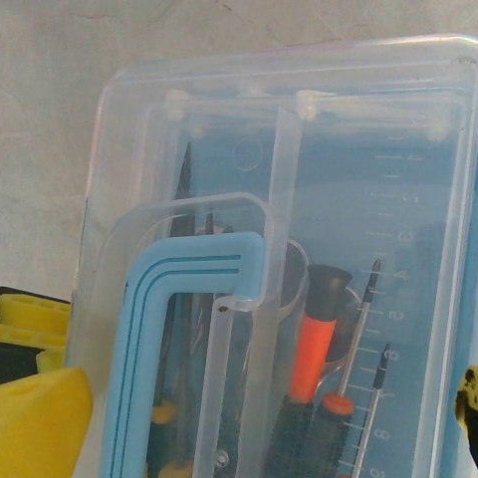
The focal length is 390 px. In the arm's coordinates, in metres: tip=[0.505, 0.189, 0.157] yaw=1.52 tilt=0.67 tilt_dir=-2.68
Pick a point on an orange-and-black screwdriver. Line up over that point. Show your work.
Orange-and-black screwdriver: at (309, 358)
Going straight down, the gripper lands at: (323, 356)
Error right in the picture ~ -0.005 m
Error up in the picture ~ 0.000 m
Picture right, in the arm's axes = (cos(yaw), sin(yaw)) = (cos(1.52), sin(1.52)) = (0.051, 0.999)
Picture up, in the arm's axes = (-sin(yaw), cos(yaw)) = (-0.999, 0.051)
Move = error right * picture right + error up * picture up = -0.005 * (0.051, 0.999) + 0.000 * (-0.999, 0.051) = (0.000, -0.005) m
Target = tip + move = (0.505, 0.189) + (0.000, -0.005) = (0.505, 0.184) m
Distance to move = sqrt(0.000**2 + (-0.005)**2) = 0.005 m
Lined up before the move (within 0.02 m)? 0.005 < 0.02, so yes
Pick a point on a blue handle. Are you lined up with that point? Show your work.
Blue handle: at (138, 344)
Going straight down, the gripper lands at: (323, 356)
Error right in the picture ~ -0.057 m
Error up in the picture ~ 0.005 m
Picture right, in the arm's axes = (cos(yaw), sin(yaw)) = (cos(1.52), sin(1.52)) = (0.051, 0.999)
Picture up, in the arm's axes = (-sin(yaw), cos(yaw)) = (-0.999, 0.051)
Move = error right * picture right + error up * picture up = -0.057 * (0.051, 0.999) + 0.005 * (-0.999, 0.051) = (-0.008, -0.057) m
Target = tip + move = (0.505, 0.189) + (-0.008, -0.057) = (0.497, 0.132) m
Distance to move = sqrt((-0.008)**2 + (-0.057)**2) = 0.058 m
Lined up (within 0.02 m)? 0.058 >= 0.02, so no
